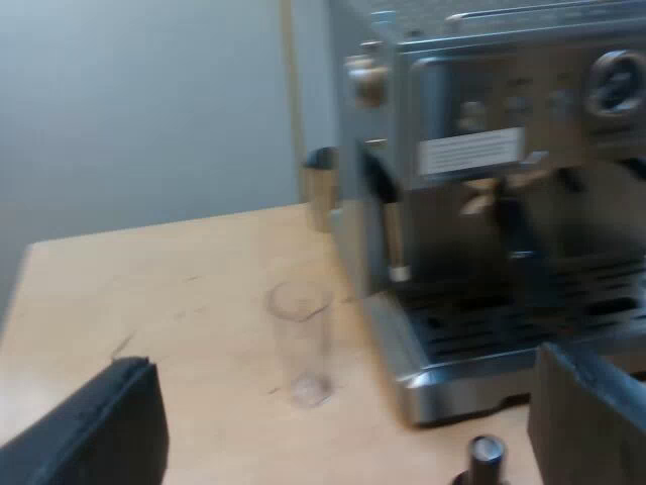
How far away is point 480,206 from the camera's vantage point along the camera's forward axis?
51.9 centimetres

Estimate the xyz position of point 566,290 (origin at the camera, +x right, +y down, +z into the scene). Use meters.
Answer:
(0.226, 0.031, 0.591)

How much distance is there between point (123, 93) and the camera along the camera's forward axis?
1.110m

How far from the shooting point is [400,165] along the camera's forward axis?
412 millimetres

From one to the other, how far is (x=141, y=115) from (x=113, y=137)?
0.068m

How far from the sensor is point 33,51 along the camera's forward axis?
103.6 centimetres

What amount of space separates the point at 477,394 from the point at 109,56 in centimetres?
88.4

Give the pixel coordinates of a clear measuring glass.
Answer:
(300, 344)

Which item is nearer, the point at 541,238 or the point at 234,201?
the point at 541,238

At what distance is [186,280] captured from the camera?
726 mm

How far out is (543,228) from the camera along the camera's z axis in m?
0.596

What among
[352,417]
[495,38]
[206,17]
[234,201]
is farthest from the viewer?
[234,201]

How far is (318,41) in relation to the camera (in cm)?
115.7

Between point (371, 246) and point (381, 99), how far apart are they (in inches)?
6.88

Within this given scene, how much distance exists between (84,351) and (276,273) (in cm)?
22.5

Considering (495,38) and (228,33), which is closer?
(495,38)

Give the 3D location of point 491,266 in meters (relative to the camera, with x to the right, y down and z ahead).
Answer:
(0.158, 0.008, 0.606)

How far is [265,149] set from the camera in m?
1.245
